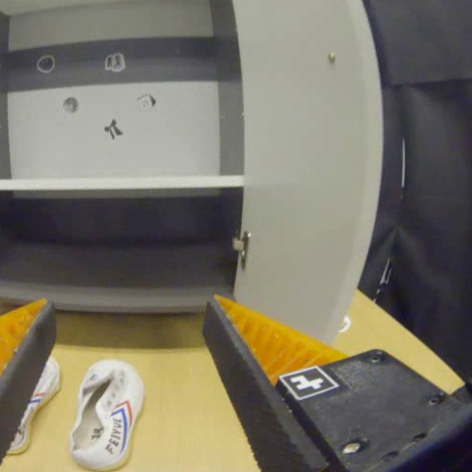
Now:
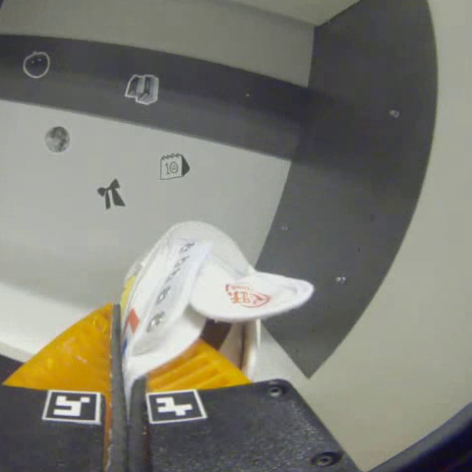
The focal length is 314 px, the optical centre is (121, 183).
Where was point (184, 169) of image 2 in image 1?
[153, 102]
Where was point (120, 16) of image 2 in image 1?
[88, 24]
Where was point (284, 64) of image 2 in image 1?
[196, 27]
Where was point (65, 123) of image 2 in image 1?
[73, 94]
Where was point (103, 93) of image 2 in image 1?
[93, 71]
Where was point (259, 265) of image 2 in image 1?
[222, 151]
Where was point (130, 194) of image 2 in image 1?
[124, 126]
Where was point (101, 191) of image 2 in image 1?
[106, 129]
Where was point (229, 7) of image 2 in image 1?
[151, 3]
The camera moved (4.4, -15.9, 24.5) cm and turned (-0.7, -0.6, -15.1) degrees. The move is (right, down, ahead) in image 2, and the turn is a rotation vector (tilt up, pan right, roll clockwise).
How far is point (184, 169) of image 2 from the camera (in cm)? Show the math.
In image 1: (153, 102)
Lens distortion: too large to triangulate
Estimated depth ≈ 42.1 cm
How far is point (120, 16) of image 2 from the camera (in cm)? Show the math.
In image 1: (88, 24)
Lens distortion: too large to triangulate
Estimated depth ≈ 39.2 cm
